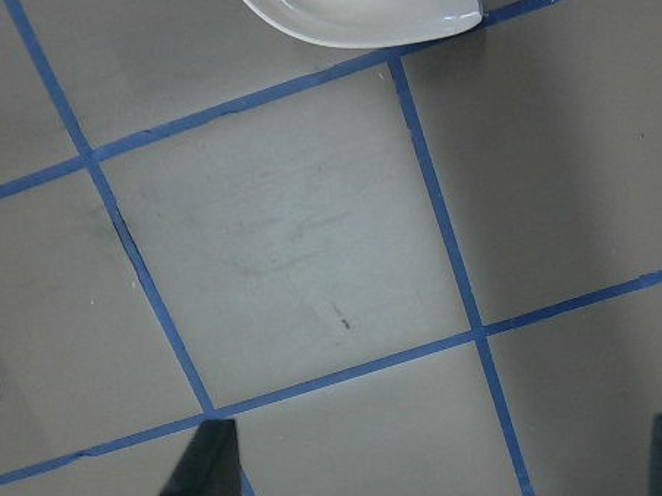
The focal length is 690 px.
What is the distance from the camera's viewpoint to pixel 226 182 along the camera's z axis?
20.85 inches

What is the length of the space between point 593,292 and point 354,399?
8.58 inches

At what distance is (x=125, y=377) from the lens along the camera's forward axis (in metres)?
0.588

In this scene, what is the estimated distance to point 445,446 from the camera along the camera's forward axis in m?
0.592

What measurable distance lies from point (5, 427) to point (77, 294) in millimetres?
146

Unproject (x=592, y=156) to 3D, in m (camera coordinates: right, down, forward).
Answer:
(0.198, -0.070, 0.505)

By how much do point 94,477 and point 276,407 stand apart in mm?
177

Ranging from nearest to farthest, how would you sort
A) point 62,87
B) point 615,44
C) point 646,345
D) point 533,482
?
point 615,44
point 62,87
point 646,345
point 533,482

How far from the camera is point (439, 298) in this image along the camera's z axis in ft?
1.802

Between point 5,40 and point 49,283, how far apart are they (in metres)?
0.184

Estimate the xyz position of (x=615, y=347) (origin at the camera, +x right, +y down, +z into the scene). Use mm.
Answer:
(237, 83, 553)

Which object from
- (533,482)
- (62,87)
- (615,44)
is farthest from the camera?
(533,482)

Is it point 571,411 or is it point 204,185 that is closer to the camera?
point 204,185

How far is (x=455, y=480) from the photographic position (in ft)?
1.975

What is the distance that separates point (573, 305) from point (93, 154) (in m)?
0.391

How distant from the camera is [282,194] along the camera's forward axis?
0.530m

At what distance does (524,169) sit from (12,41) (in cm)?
38.1

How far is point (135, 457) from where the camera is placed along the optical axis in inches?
24.09

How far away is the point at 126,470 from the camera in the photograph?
24.28 inches

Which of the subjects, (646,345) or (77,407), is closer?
(646,345)

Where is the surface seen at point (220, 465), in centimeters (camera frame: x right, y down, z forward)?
(-2.0, 4.0, 12.9)

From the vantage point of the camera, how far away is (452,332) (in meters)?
0.558

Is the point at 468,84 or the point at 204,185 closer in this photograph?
the point at 468,84
